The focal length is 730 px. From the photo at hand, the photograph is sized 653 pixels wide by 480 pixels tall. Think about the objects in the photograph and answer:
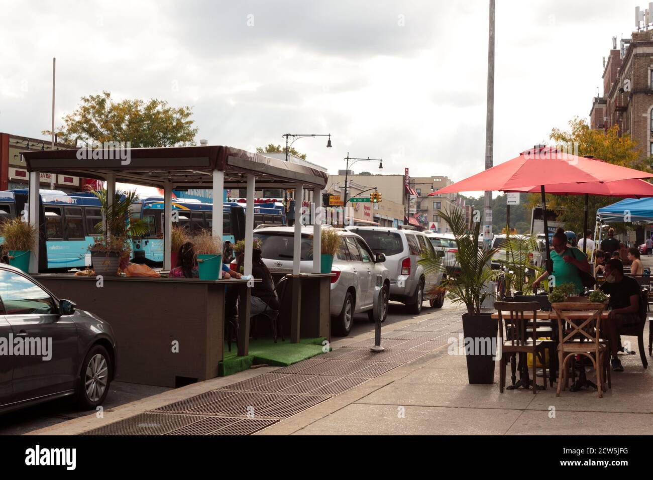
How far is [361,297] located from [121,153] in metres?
6.17

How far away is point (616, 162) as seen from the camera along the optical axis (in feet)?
133

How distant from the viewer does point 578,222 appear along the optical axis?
3981 centimetres

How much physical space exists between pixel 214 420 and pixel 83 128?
1581 inches

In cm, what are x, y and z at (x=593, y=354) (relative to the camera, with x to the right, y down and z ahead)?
(319, 137, 878)

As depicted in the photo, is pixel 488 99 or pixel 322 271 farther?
pixel 488 99

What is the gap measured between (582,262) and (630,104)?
62.4m

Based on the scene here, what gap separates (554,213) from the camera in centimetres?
3425

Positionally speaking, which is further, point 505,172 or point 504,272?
point 504,272

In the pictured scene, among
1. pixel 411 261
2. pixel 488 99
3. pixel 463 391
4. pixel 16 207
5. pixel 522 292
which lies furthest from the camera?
pixel 16 207

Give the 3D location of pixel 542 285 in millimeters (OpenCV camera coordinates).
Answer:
(3281, 691, 11164)

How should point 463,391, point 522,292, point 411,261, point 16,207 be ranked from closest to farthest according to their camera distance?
point 463,391 < point 522,292 < point 411,261 < point 16,207

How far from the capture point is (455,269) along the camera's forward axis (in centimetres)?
922

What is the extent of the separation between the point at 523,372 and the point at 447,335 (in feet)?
17.4

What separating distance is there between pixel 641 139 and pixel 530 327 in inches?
2348

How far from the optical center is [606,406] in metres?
7.24

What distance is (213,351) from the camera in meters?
8.98

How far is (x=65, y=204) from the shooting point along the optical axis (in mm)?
25969

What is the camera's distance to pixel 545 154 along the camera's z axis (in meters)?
8.99

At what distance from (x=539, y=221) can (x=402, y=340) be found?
24.5m

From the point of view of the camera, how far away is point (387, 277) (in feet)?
51.7
